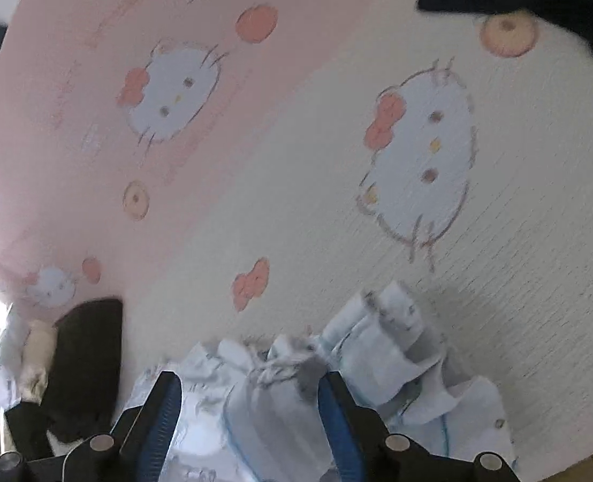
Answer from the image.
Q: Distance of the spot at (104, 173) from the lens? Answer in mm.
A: approx. 476 mm
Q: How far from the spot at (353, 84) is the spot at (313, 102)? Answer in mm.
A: approx. 47 mm
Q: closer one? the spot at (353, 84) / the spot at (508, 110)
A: the spot at (508, 110)
